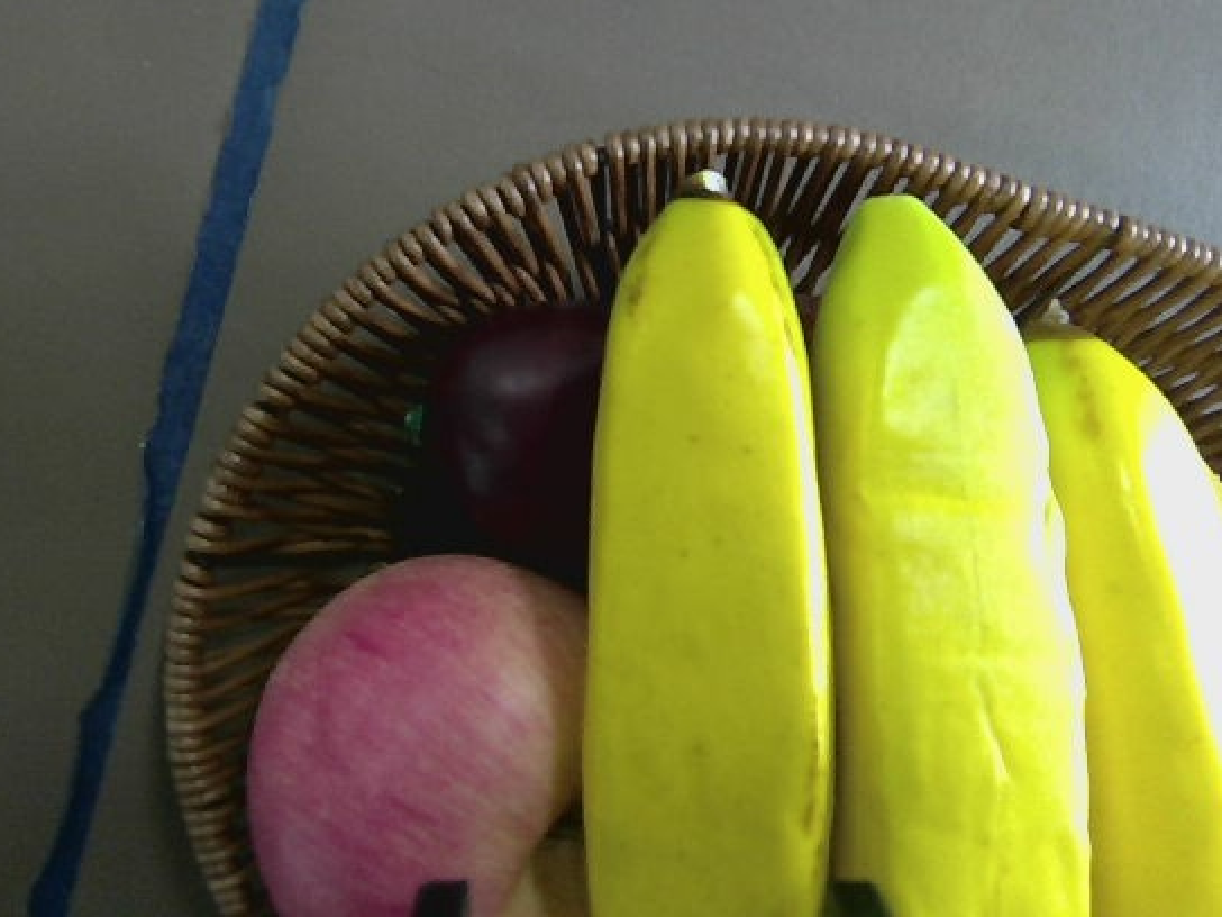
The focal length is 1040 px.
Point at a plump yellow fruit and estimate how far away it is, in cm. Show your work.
Position in the image: (955, 637)
Opposite edges: (829, 562), (1060, 552)
Size in the image = sqrt((1060 - 829)**2 + (562 - 552)**2) = 231 px
Real size ~ 3.5 cm
Distance from the camera = focal length * real size / size in the image = 1040 * 3.5 / 231 = 15.8 cm
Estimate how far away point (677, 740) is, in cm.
15.1
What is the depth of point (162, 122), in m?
0.236
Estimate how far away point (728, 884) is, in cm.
14.8
